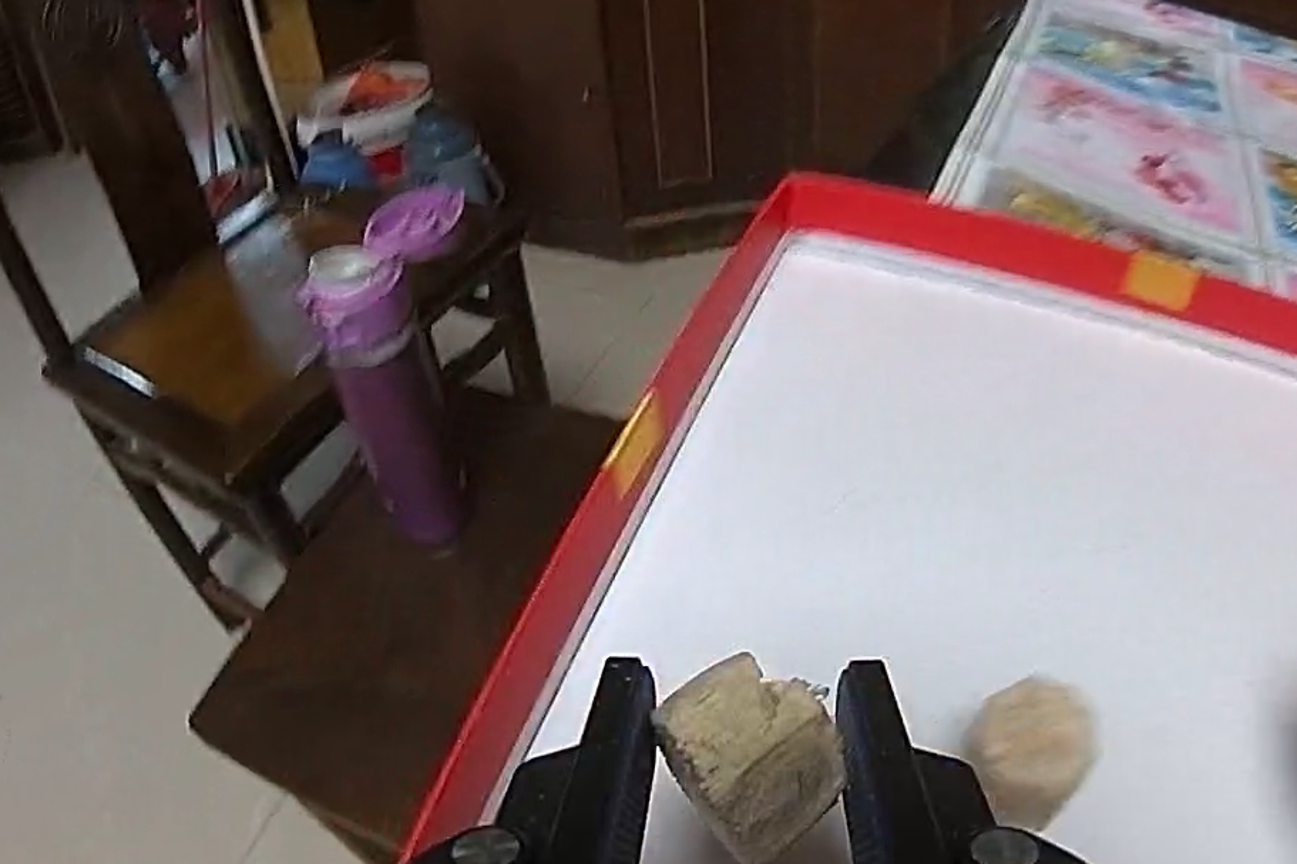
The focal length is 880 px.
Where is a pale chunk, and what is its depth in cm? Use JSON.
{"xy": [752, 757], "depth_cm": 10.6}
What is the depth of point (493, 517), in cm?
62.2
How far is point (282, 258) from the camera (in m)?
0.843
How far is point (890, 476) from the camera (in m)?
0.233
